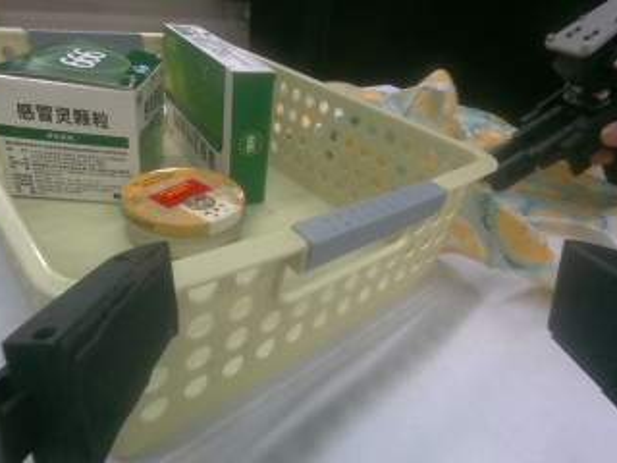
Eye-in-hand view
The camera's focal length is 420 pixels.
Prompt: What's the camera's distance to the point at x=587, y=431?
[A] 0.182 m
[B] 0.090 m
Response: [A] 0.182 m

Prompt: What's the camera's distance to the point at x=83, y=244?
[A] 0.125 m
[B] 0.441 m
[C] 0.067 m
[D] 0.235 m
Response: [D] 0.235 m

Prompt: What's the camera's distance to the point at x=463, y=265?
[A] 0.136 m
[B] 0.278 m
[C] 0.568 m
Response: [B] 0.278 m

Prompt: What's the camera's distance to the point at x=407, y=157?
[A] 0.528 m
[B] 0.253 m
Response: [B] 0.253 m

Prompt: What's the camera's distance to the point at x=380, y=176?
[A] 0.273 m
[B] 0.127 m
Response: [A] 0.273 m

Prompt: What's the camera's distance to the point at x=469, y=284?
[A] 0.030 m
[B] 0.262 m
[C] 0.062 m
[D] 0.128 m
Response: [B] 0.262 m

